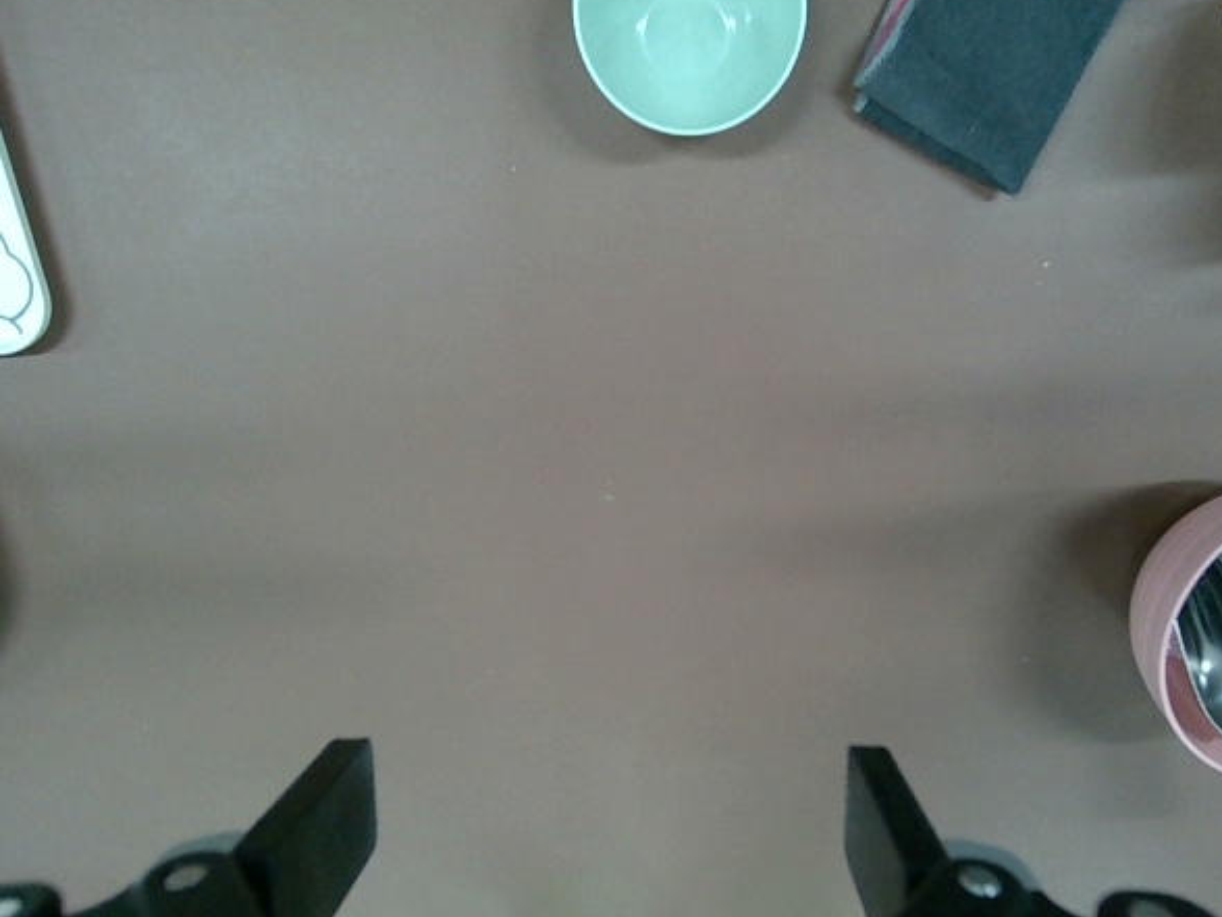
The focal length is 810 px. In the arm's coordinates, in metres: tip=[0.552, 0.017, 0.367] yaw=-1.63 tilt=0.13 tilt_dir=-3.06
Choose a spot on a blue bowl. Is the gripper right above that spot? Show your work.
Blue bowl: at (691, 50)
Spot straight below the gripper: (636, 424)
Offset right in the image ≈ 0.035 m
Offset up in the image ≈ 0.218 m
Image right, in the arm's axes = (cos(yaw), sin(yaw)) = (cos(-1.63), sin(-1.63)) = (-0.059, -0.998)
Image up, in the arm's axes = (-sin(yaw), cos(yaw)) = (0.998, -0.059)
Move = offset right * image right + offset up * image up = 0.035 * (-0.059, -0.998) + 0.218 * (0.998, -0.059) = (0.215, -0.048) m
Target = tip + move = (0.552, 0.017) + (0.215, -0.048) = (0.767, -0.031) m
Length of the move = sqrt(0.215^2 + (-0.048)^2) = 0.220 m
Lined up (within 0.02 m)? 0.220 >= 0.02, so no
